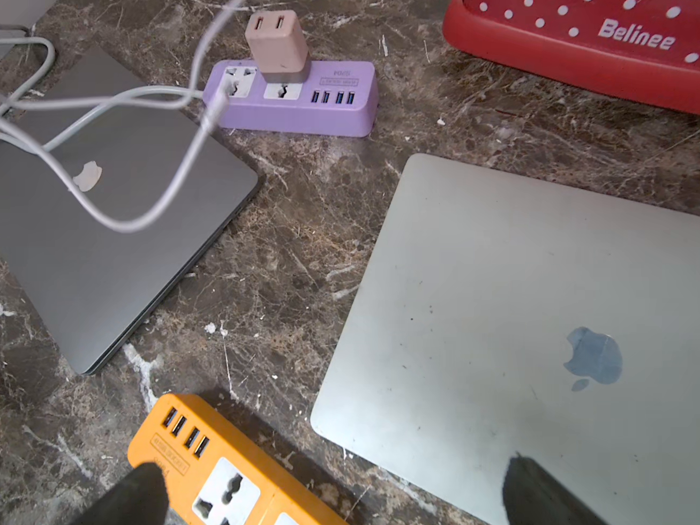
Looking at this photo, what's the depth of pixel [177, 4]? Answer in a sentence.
Pixel [177, 4] sits about 17.3 inches away.
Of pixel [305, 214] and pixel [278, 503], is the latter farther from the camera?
No.
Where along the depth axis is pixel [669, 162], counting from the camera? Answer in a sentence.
That's 10.7 inches.
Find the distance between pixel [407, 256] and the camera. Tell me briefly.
Approximately 10.4 inches.
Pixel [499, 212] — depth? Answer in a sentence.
The camera is 10.4 inches from pixel [499, 212].
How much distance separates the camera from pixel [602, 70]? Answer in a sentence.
Its depth is about 10.8 inches.
